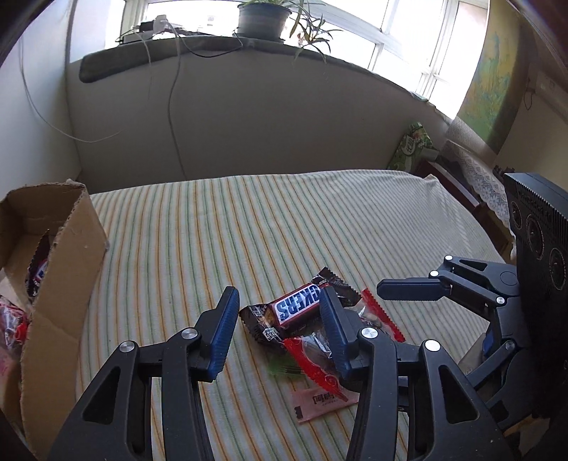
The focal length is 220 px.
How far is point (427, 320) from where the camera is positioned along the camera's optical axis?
0.542ft

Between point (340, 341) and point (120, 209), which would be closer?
point (340, 341)

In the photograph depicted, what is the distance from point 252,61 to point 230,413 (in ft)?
1.996

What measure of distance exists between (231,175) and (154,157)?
235 millimetres

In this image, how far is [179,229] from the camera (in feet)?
0.602

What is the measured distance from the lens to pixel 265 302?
0.156m

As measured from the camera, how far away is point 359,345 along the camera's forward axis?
7.0cm

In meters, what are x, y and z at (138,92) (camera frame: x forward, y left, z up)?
(0.345, 0.328, 0.331)

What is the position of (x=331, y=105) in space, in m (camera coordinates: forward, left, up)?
(0.570, -0.158, 0.396)

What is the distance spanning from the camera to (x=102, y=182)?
1.497 feet

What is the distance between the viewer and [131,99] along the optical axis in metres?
0.347

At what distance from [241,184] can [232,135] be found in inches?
14.43

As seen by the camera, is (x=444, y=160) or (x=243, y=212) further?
(x=444, y=160)

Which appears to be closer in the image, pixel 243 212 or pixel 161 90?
pixel 243 212

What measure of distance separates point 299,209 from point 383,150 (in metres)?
0.779

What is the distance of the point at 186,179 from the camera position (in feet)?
1.877

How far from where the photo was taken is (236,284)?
0.161 meters

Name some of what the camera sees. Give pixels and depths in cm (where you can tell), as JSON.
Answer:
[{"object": "potted plant", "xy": [262, 17]}, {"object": "cardboard box", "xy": [53, 283]}, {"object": "pink sachet", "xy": [323, 404], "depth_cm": 10.6}, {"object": "striped cloth", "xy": [284, 220], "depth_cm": 21.9}]
